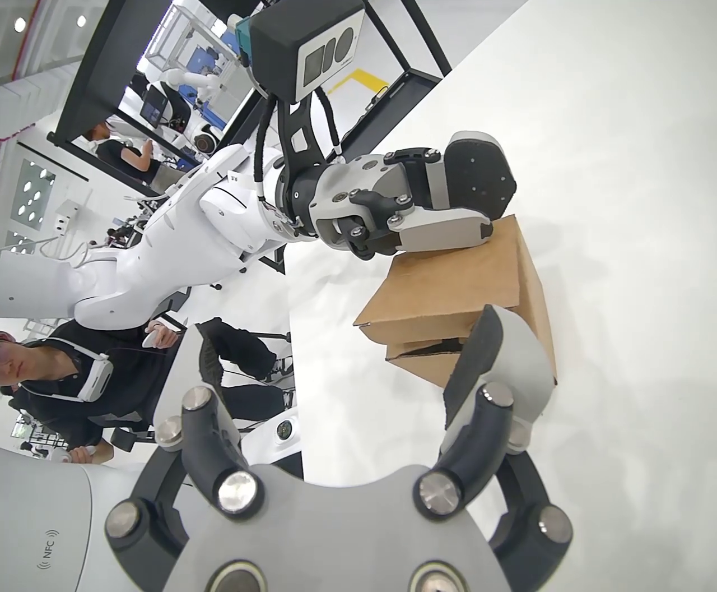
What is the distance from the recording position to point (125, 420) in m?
0.90

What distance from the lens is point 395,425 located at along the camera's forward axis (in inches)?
9.52

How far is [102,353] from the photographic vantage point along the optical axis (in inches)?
32.55

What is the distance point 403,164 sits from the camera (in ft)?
0.59

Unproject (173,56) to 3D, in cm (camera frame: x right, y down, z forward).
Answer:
(-178.9, -251.8, 263.3)

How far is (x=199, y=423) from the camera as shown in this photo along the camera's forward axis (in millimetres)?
70

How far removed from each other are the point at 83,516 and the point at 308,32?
508 mm

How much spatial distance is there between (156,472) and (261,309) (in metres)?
1.74

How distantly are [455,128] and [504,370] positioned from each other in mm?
364

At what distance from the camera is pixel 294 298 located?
0.43m

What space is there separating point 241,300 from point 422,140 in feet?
6.04

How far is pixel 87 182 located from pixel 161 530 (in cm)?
493.9

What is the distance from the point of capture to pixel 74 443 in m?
0.80

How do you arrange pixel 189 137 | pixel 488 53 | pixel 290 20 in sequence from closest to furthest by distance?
pixel 290 20 → pixel 488 53 → pixel 189 137

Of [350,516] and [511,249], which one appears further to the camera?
[511,249]

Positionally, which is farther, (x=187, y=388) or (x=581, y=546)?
(x=581, y=546)

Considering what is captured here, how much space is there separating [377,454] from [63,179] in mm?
5100

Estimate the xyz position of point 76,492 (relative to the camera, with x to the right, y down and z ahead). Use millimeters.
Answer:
(-323, 237, 304)

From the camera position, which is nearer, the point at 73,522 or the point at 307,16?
the point at 307,16

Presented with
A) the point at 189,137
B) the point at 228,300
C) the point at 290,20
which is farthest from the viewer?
the point at 228,300

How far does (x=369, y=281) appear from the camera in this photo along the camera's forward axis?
0.34m

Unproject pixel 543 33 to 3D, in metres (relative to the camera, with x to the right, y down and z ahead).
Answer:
(0.248, -0.326, 0.293)

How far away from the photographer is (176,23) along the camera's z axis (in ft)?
8.31
